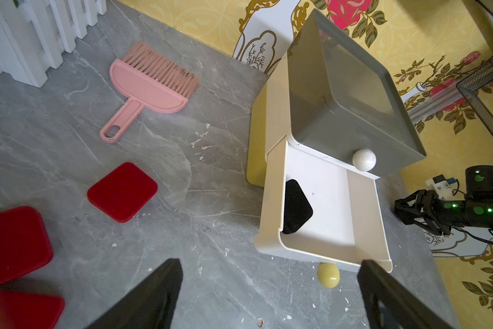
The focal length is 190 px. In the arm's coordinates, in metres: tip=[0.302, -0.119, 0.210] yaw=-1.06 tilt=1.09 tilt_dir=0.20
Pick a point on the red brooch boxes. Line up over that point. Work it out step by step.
Red brooch boxes: at (122, 191)
Where the gripper would land: (186, 278)
Offset right in the image ≈ -0.100 m
Offset up in the image ≈ 0.088 m
Image right, in the arm's axes = (cos(yaw), sin(yaw)) = (cos(-1.06), sin(-1.06)) = (0.489, -0.872)
Image up, in the arm's axes = (-sin(yaw), cos(yaw)) = (0.872, 0.489)
Move = offset right * image right + offset up * image up = -0.100 * (0.489, -0.872) + 0.088 * (0.872, 0.489) = (0.028, 0.130) m
Target = tip + move = (0.302, -0.119) + (0.028, 0.130) = (0.330, 0.011) m
Distance to move = sqrt(0.028^2 + 0.130^2) = 0.133 m
Lined up to begin with (within 0.02 m)? 0.133 >= 0.02, so no
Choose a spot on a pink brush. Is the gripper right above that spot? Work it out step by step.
Pink brush: at (153, 84)
Where the gripper would land: (186, 278)
Offset right in the image ≈ -0.117 m
Offset up in the image ≈ 0.278 m
Image right, in the arm's axes = (cos(yaw), sin(yaw)) = (cos(-1.06), sin(-1.06)) = (0.489, -0.872)
Image up, in the arm's axes = (-sin(yaw), cos(yaw)) = (0.872, 0.489)
Move = offset right * image right + offset up * image up = -0.117 * (0.489, -0.872) + 0.278 * (0.872, 0.489) = (0.185, 0.238) m
Target = tip + move = (0.302, -0.119) + (0.185, 0.238) = (0.487, 0.119) m
Distance to move = sqrt(0.185^2 + 0.238^2) = 0.301 m
Lined up (within 0.02 m)? 0.301 >= 0.02, so no
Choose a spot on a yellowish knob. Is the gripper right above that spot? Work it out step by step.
Yellowish knob: at (328, 274)
Where the gripper would land: (186, 278)
Offset right in the image ≈ 0.152 m
Offset up in the image ≈ 0.003 m
Image right, in the arm's axes = (cos(yaw), sin(yaw)) = (cos(-1.06), sin(-1.06)) = (0.489, -0.872)
Image up, in the arm's axes = (-sin(yaw), cos(yaw)) = (0.872, 0.489)
Move = offset right * image right + offset up * image up = 0.152 * (0.489, -0.872) + 0.003 * (0.872, 0.489) = (0.077, -0.131) m
Target = tip + move = (0.302, -0.119) + (0.077, -0.131) = (0.379, -0.250) m
Distance to move = sqrt(0.077^2 + (-0.131)^2) = 0.152 m
Lined up (within 0.02 m)? 0.152 >= 0.02, so no
